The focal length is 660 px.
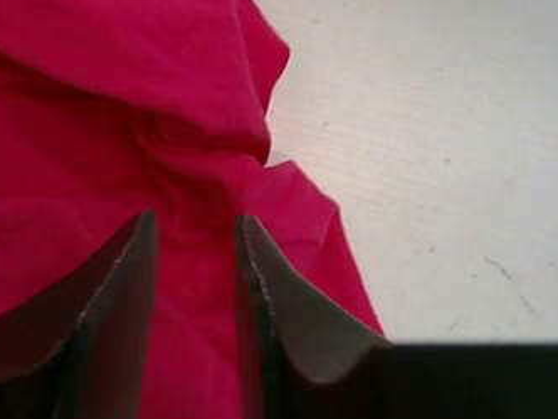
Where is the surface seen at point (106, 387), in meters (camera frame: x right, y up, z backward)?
(-0.025, -0.026, -0.096)

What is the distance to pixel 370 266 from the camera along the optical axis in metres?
0.315

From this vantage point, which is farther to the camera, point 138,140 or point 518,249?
point 518,249

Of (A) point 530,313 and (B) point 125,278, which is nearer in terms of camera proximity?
(B) point 125,278

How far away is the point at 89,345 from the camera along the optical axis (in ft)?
0.271

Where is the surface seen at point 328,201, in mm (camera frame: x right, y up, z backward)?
(21, 4, -288)

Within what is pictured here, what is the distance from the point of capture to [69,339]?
7.9 centimetres

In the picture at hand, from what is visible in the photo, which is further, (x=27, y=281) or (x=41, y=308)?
(x=27, y=281)

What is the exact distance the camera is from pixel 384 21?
1.052ft

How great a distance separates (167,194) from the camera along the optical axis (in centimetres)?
26.8

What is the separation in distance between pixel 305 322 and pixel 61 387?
33 millimetres

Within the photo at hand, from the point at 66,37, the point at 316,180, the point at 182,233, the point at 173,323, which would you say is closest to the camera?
the point at 66,37

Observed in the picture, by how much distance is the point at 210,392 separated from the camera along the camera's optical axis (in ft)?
0.789

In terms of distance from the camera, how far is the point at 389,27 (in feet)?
1.053

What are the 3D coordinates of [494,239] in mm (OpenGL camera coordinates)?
(104, -14, -329)

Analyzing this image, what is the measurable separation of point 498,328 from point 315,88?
0.144 metres

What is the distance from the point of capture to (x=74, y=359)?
2.96 inches

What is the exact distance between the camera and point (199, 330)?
252 mm

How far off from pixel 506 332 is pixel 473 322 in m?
0.018

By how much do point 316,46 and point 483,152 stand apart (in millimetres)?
97

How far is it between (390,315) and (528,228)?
0.082 meters

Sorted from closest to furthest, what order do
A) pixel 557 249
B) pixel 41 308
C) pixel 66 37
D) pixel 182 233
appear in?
1. pixel 41 308
2. pixel 66 37
3. pixel 182 233
4. pixel 557 249

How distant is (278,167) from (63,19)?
4.02 inches
